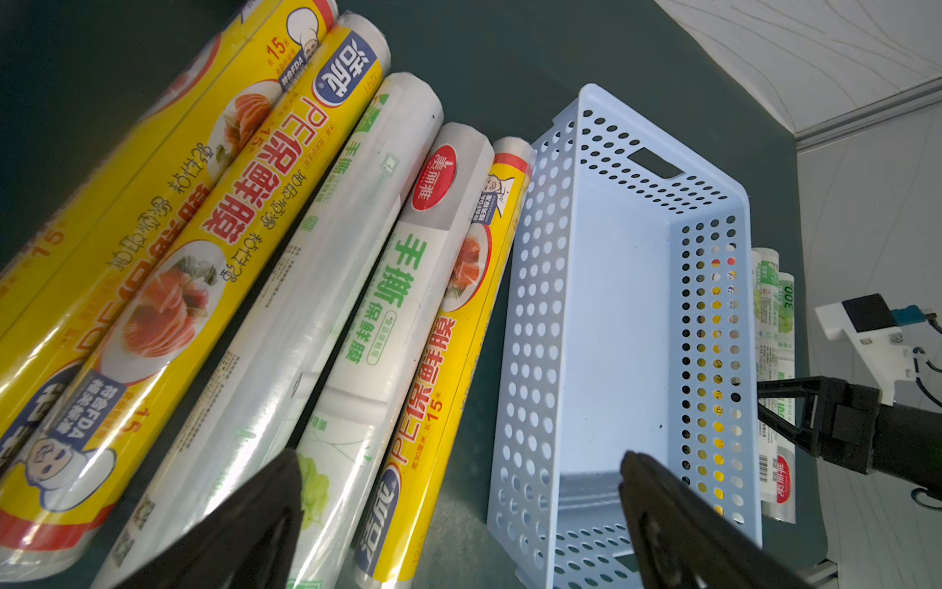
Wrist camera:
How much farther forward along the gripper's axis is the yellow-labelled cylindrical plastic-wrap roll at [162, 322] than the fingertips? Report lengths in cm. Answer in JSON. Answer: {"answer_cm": 6.8}
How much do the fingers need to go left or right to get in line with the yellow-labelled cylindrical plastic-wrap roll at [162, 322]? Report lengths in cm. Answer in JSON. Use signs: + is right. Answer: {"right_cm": -14.1}
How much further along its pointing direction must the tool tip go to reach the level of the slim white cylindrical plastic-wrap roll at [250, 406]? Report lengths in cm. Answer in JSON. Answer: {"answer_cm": 5.8}
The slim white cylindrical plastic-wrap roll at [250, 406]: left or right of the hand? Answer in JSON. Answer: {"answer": "left"}
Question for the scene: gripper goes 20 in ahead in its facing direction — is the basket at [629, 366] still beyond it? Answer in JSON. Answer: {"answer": false}
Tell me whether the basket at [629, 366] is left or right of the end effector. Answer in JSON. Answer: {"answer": "right"}
